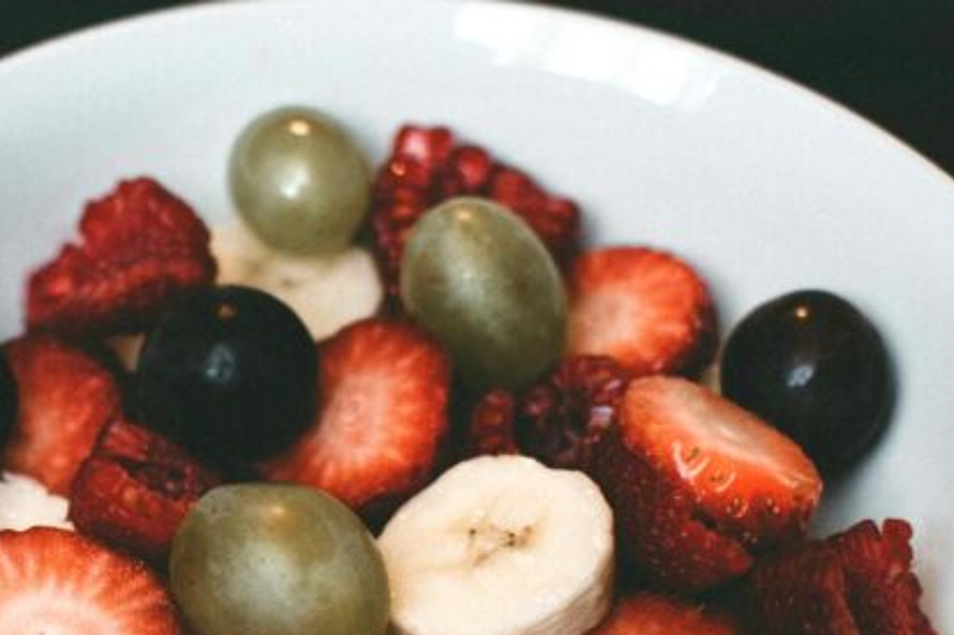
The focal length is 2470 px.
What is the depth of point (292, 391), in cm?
30.7
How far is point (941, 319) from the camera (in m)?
0.303
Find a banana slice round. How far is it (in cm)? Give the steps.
Location: (497, 564)
Endpoints: (396, 622), (606, 504)
Span in the image = √((606 − 396)² + (622 − 504)²) = 241 px
Physical span ≈ 2.9 cm
Distance = focal length × physical span ÷ span in the image = 2470 × 2.9 ÷ 241 = 29.7 cm
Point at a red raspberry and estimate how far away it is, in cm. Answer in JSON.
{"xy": [860, 631], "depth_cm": 28.5}
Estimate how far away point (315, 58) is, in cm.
33.9
